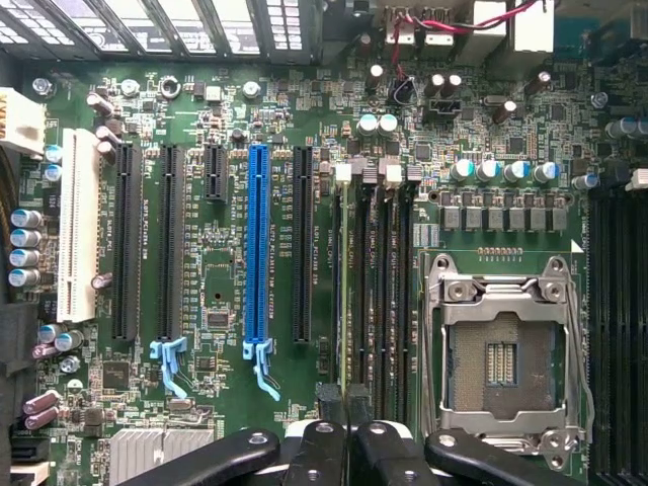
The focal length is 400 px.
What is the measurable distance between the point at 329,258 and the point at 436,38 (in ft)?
0.365

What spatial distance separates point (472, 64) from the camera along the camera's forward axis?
19.2 centimetres

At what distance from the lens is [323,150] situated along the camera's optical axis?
0.191 m

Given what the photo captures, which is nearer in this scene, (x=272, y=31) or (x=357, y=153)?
(x=272, y=31)

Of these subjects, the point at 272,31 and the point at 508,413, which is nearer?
the point at 272,31

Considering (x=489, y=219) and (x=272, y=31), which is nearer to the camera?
(x=272, y=31)

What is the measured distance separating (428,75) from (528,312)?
0.401ft

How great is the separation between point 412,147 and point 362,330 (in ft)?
0.300

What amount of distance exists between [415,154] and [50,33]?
0.171m

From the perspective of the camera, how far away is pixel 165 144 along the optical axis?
0.596 feet

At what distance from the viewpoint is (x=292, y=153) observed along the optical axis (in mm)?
192

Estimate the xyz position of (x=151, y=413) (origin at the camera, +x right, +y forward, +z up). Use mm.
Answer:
(-81, 187, -78)

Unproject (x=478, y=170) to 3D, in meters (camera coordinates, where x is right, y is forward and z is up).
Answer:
(0.074, 0.191, 0.037)

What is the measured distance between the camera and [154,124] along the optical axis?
0.191 m

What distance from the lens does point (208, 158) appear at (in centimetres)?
18.2

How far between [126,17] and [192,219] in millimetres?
87

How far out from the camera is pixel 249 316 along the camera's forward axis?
0.181 meters

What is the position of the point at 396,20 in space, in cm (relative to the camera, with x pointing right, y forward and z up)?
(3.3, 17.6, 10.1)

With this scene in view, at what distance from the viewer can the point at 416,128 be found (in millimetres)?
194

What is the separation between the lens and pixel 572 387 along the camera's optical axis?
0.620 feet

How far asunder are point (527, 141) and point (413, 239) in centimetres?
7.5
